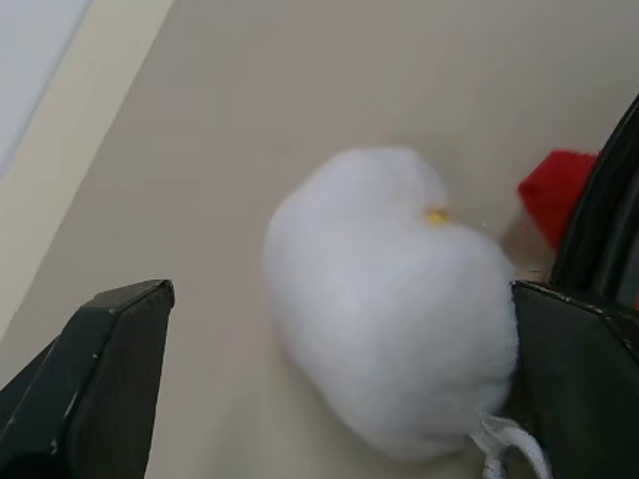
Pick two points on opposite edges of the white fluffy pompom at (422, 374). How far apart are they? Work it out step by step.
Real size ≈ 3.9 cm
Opposite edges: (355, 432), (511, 299)
Size in the image = √((511 - 355)² + (432 - 299)²) = 205 px
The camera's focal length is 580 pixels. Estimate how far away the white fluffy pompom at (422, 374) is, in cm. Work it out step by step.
Depth = focal length · real size / size in the image = 580 · 3.9 / 205 = 11.0 cm
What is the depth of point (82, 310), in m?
0.079
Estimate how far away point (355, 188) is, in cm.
12.1
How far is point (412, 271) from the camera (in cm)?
10.6
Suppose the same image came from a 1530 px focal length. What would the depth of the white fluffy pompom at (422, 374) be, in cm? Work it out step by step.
Depth = focal length · real size / size in the image = 1530 · 3.9 / 205 = 29.1 cm
